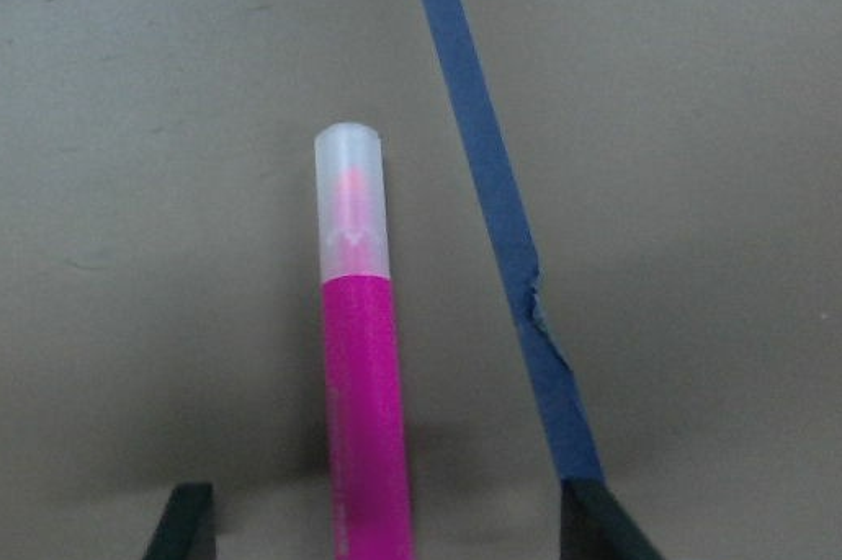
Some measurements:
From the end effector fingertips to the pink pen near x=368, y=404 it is 2.5 cm.
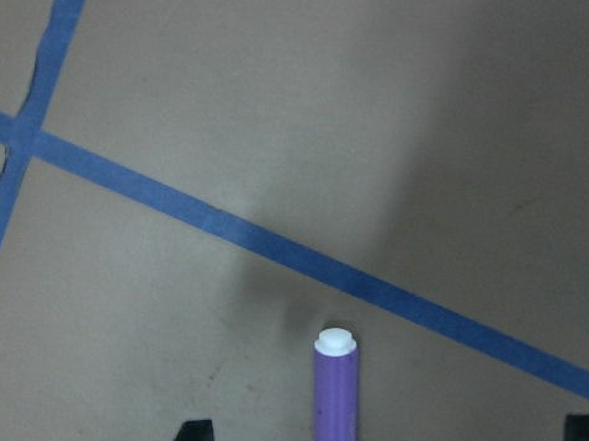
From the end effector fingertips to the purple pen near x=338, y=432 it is 5.1 cm.
